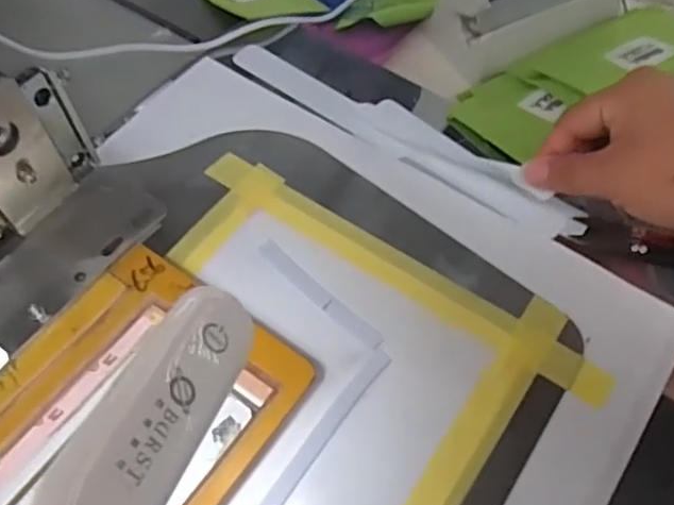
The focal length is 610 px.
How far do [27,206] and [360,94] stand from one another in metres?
0.246

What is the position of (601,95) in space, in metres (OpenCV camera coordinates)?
(0.152, -0.090, 0.351)

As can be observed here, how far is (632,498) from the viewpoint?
61.0 centimetres

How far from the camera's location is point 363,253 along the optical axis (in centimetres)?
39.9

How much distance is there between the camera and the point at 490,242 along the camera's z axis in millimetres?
409

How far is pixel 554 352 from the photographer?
0.361 meters

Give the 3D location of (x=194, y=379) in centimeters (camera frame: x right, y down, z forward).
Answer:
(-4.1, 3.7, 17.7)

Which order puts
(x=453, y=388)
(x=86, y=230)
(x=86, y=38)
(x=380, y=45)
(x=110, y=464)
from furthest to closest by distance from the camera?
(x=380, y=45) → (x=86, y=38) → (x=86, y=230) → (x=453, y=388) → (x=110, y=464)

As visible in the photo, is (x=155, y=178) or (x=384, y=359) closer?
(x=384, y=359)

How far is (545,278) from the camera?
0.391 meters

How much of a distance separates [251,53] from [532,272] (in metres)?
0.280

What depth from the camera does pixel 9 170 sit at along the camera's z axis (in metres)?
0.343

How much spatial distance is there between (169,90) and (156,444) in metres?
0.368

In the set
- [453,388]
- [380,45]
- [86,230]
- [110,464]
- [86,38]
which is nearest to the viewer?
[110,464]

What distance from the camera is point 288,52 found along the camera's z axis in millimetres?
502

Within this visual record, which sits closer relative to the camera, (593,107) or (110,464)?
(110,464)

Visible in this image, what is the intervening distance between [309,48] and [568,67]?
0.206 meters

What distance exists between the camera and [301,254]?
1.307ft

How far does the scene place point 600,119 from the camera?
35.0cm

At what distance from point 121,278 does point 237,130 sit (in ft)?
0.496

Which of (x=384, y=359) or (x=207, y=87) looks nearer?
(x=384, y=359)

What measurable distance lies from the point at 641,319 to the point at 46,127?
0.367 metres

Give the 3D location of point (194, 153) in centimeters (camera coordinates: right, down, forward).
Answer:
(-9.9, -6.8, 43.8)
